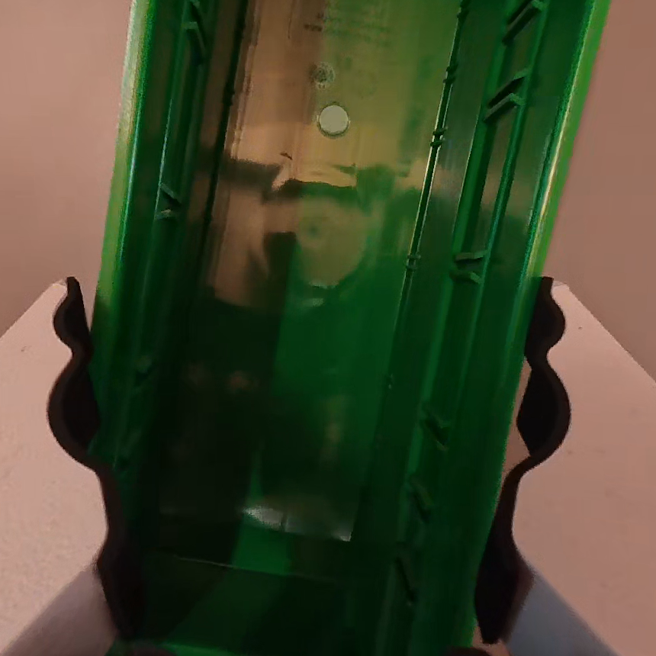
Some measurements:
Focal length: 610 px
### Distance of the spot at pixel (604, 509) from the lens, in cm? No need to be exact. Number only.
8

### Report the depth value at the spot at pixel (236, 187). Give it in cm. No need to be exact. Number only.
21

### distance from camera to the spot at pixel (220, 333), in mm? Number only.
216

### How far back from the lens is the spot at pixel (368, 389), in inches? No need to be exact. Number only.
9

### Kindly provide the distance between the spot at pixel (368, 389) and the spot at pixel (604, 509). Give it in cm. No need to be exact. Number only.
15

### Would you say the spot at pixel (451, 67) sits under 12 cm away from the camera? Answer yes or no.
no

